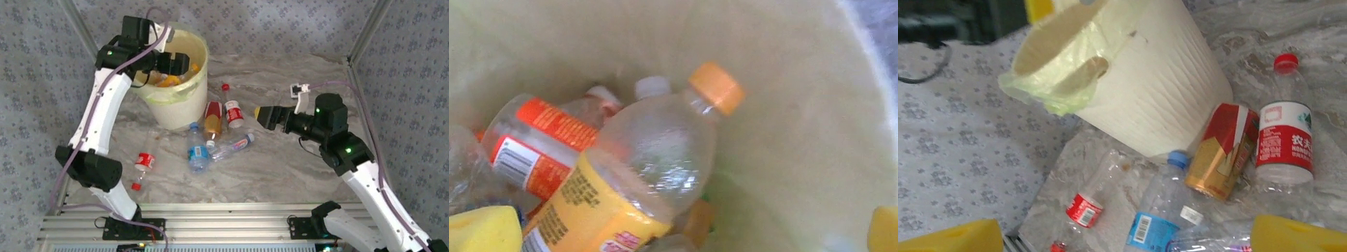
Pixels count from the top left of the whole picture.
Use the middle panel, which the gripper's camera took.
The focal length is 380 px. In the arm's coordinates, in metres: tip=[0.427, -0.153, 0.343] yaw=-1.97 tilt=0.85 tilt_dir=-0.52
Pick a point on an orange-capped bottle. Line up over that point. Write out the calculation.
Orange-capped bottle: at (655, 153)
Where the gripper would land: (665, 236)
Gap right in the image: about -0.007 m
Gap up in the image: about 0.039 m
Image right, in the arm's axes = (cos(yaw), sin(yaw)) = (cos(-1.97), sin(-1.97)) = (-0.389, -0.921)
Image up, in the arm's axes = (-sin(yaw), cos(yaw)) = (0.921, -0.389)
Move = gap right * image right + gap up * image up = -0.007 * (-0.389, -0.921) + 0.039 * (0.921, -0.389) = (0.039, -0.009) m
New position = tip + move = (0.427, -0.153) + (0.039, -0.009) = (0.466, -0.162) m
Length of the move = sqrt(0.039^2 + (-0.009)^2) = 0.040 m
Lined up already (within 0.02 m)? 0.040 >= 0.02, so no
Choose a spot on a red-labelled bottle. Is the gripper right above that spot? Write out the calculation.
Red-labelled bottle: at (534, 143)
Where the gripper would land: (665, 236)
Gap right in the image: about -0.082 m
Gap up in the image: about 0.055 m
Image right, in the arm's axes = (cos(yaw), sin(yaw)) = (cos(-1.97), sin(-1.97)) = (-0.389, -0.921)
Image up, in the arm's axes = (-sin(yaw), cos(yaw)) = (0.921, -0.389)
Move = gap right * image right + gap up * image up = -0.082 * (-0.389, -0.921) + 0.055 * (0.921, -0.389) = (0.083, 0.054) m
New position = tip + move = (0.427, -0.153) + (0.083, 0.054) = (0.510, -0.099) m
Length of the move = sqrt(0.083^2 + 0.054^2) = 0.099 m
Lined up (within 0.02 m)? 0.099 >= 0.02, so no
